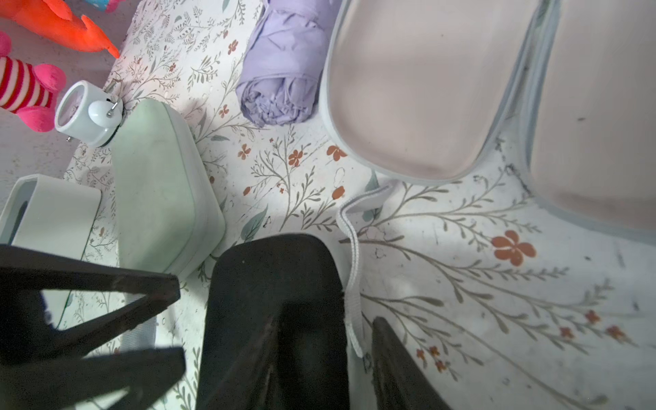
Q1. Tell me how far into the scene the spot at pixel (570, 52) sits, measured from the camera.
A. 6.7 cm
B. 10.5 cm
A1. B

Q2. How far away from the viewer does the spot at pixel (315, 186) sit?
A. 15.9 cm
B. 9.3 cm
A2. A

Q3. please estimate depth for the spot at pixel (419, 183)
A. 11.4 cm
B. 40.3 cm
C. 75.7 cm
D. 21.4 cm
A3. A

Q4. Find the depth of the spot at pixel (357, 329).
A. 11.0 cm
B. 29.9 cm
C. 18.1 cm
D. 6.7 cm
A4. A

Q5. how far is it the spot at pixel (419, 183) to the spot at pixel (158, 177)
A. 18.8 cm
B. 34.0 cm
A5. A

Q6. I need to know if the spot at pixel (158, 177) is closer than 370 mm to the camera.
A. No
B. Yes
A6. B

